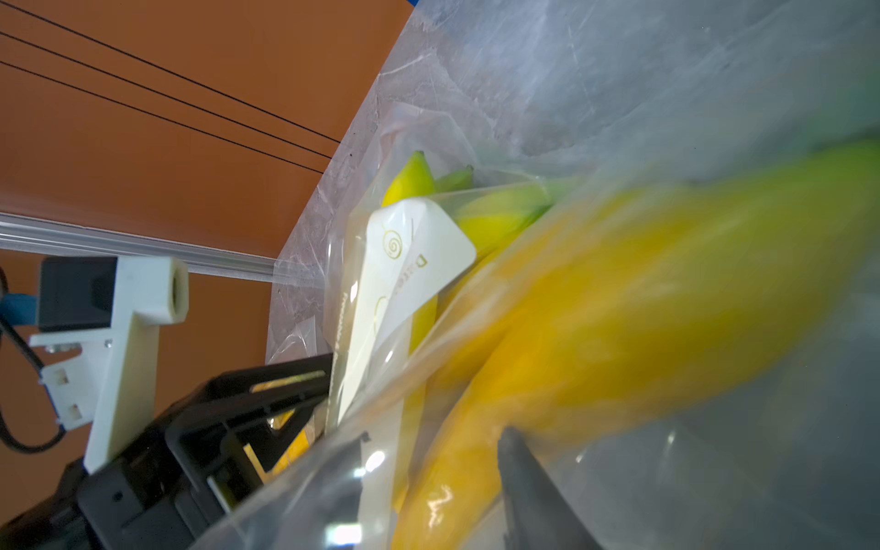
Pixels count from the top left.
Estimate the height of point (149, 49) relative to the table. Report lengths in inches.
8.4 inches
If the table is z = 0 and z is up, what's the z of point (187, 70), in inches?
7.0 inches
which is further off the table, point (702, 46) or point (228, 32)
point (228, 32)
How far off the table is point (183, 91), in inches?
7.1 inches
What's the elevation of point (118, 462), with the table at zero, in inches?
5.5 inches
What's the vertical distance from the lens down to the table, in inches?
4.9 inches
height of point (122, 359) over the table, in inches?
5.8 inches
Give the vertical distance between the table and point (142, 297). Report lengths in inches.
5.7 inches
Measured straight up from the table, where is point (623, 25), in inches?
0.0 inches
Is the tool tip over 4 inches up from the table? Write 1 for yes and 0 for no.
0
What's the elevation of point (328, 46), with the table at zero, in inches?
2.0 inches
